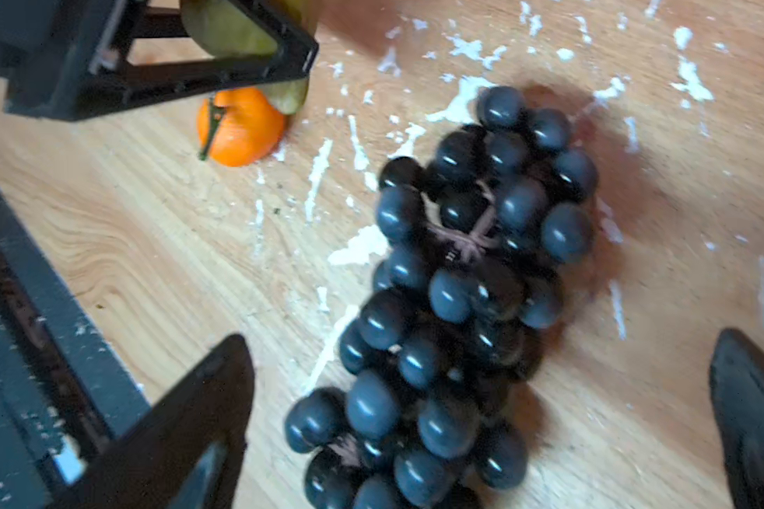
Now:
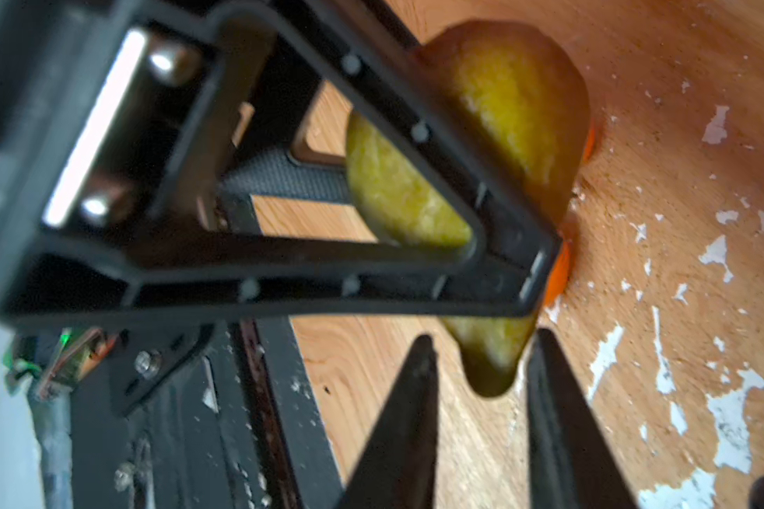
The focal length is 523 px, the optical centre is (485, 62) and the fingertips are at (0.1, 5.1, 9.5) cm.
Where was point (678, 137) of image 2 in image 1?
out of view
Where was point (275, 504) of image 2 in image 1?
[70, 424]
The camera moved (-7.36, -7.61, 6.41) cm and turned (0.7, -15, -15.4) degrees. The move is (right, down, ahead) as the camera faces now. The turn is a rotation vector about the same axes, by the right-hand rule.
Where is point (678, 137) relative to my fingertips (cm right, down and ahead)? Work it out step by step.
In image 1: out of view, so can't triangulate
Estimated depth ≈ 25.1 cm
Right of the camera ≈ 9.3 cm
Down from the camera ≈ 3.4 cm
Offset = (right, down, depth) - fingertips = (9.3, 3.4, 25.1) - (0.1, 5.1, 9.5) = (9.2, -1.7, 15.6) cm
Is that point where the fingertips would close? no
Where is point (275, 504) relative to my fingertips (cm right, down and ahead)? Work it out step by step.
In image 1: (70, 424)
Lens distortion: small
Without the rotation = (70, 424) rotated by (-0.7, 15, 15.4) degrees = (191, 286)
Parallax in y = 286 - 504 = -218 px
Pixels from centre = 286 - 62 = 224 px
Depth = (focal length · move down - pixels from centre · move ahead) / parallax = (523 · (-7.61) - 224 · 6.41) / (-218) = (-3980.03 - 1435.84) / (-218) = -5415.87 / (-218) = 24.8 cm
Right of the camera ≈ -10.0 cm
Down from the camera ≈ 19.6 cm
Offset = (right, down, depth) - fingertips = (-10.0, 19.6, 24.8) - (0.1, 5.1, 9.5) = (-10.1, 14.5, 15.3) cm
Is that point where the fingertips would close? no
